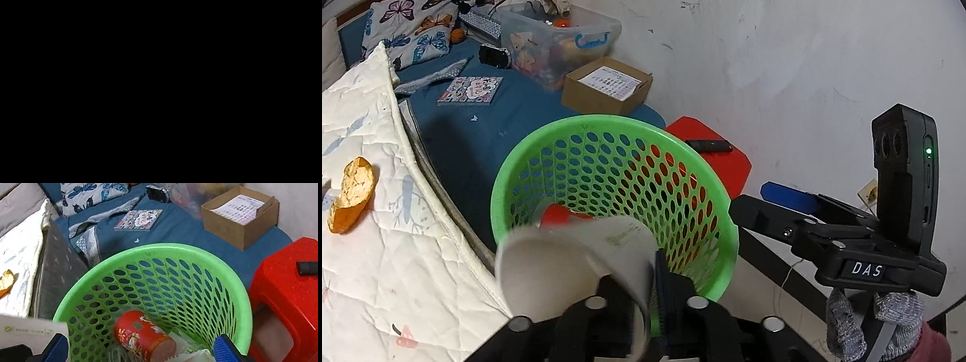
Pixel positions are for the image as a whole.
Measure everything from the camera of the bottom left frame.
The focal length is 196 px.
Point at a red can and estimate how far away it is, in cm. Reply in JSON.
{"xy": [142, 338], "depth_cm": 30.5}
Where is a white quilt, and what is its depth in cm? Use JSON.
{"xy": [19, 255], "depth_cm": 40.4}
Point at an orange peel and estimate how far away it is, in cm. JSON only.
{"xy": [3, 284], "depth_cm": 32.6}
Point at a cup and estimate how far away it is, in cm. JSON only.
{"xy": [25, 331], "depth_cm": 14.4}
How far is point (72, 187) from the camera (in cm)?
135.6
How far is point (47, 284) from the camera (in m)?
0.336
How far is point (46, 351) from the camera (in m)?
0.089
